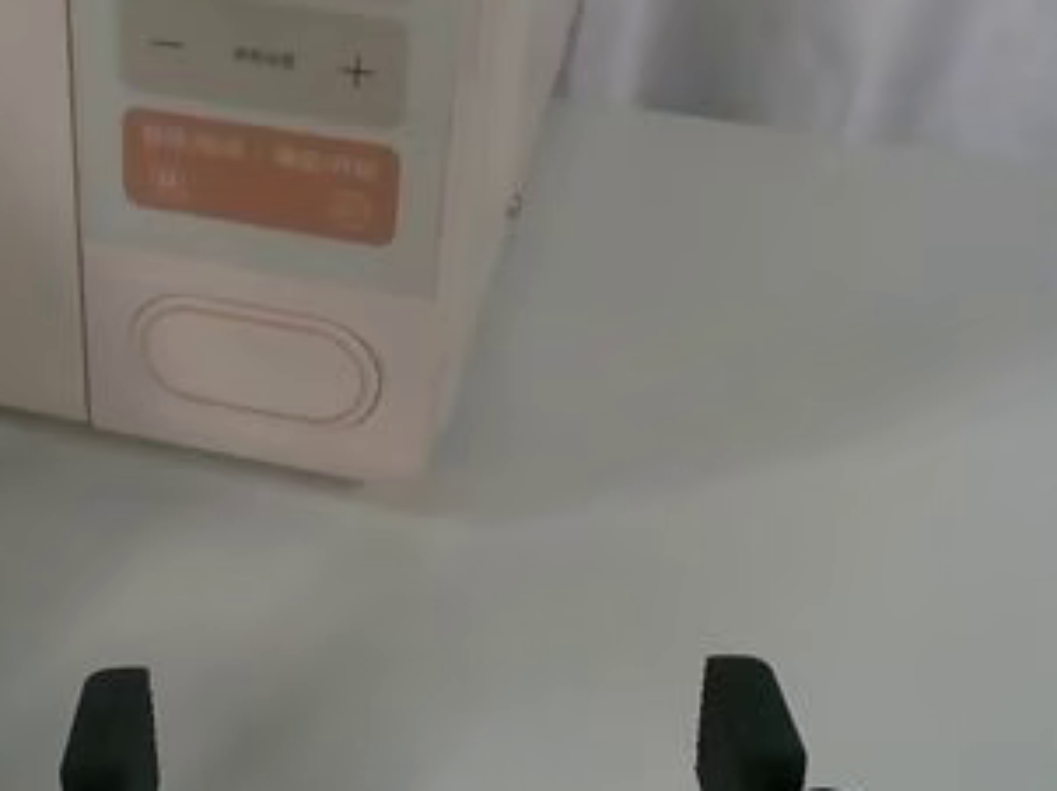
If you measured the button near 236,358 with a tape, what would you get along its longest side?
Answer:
5.5cm.
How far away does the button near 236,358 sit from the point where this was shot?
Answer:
30.6cm.
